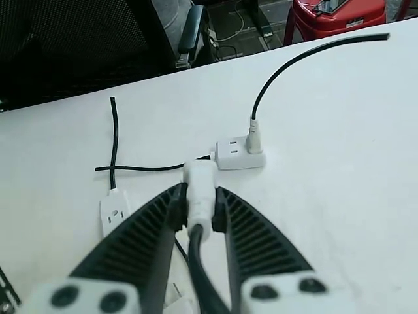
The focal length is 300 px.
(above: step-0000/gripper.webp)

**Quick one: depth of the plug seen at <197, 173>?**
Looking through the camera, the plug seen at <197, 173> is about 138 millimeters away.

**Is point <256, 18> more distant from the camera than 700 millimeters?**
Yes

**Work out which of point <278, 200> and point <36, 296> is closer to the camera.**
The nearer to the camera, of point <278, 200> and point <36, 296>, is point <36, 296>.

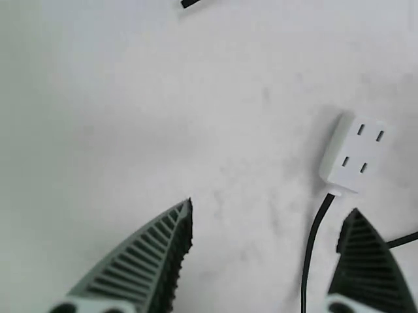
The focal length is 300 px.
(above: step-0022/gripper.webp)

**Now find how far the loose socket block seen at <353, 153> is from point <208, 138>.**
The segment joining point <208, 138> and the loose socket block seen at <353, 153> has a length of 89 millimeters.

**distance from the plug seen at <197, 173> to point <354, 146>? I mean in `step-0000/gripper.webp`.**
The estimated distance from point <354, 146> to the plug seen at <197, 173> is 211 millimeters.

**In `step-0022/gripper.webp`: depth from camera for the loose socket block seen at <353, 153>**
The loose socket block seen at <353, 153> sits 181 millimeters from the camera.

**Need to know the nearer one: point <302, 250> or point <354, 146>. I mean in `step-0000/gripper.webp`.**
Of the two, point <302, 250> and point <354, 146>, the one nearest the camera is point <302, 250>.

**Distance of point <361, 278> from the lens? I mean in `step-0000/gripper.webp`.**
From the lens, point <361, 278> is about 220 millimeters away.

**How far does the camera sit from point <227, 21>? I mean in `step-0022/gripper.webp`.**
Point <227, 21> appears at a camera distance of 171 millimeters.

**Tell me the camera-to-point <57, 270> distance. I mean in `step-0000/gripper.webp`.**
Point <57, 270> is at a depth of 274 millimeters.

